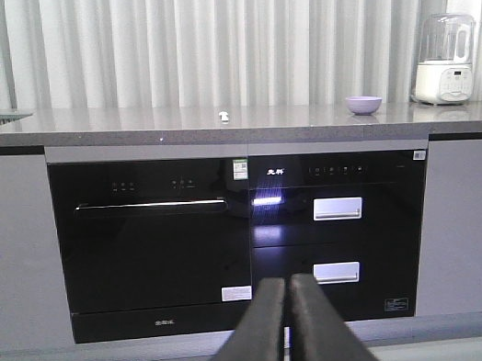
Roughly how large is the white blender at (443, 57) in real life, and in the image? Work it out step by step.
True span ≈ 36.3 cm
Edge pixels: (442, 103), (444, 14)
Span in the image = √((444 − 442)² + (103 − 14)²) = 89 px
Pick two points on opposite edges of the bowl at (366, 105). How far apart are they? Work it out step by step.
True span ≈ 11.5 cm
Edge pixels: (347, 105), (379, 105)
Span in the image = 379 − 347 = 32 px
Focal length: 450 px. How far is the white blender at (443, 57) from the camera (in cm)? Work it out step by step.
Distance from the camera = focal length × true span / span in the image = 450 × 36.3 / 89 = 183.5 cm
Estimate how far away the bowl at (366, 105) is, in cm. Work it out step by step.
Distance from the camera = focal length × true span / span in the image = 450 × 11.5 / 32 = 161.7 cm
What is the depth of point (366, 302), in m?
1.616
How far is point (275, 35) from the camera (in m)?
2.016
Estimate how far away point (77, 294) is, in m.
1.459
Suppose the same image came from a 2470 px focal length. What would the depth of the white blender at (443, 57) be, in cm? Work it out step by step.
Distance from the camera = focal length × true span / span in the image = 2470 × 36.3 / 89 = 1007.4 cm
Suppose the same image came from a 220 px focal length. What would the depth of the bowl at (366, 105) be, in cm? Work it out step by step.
Distance from the camera = focal length × true span / span in the image = 220 × 11.5 / 32 = 79.1 cm
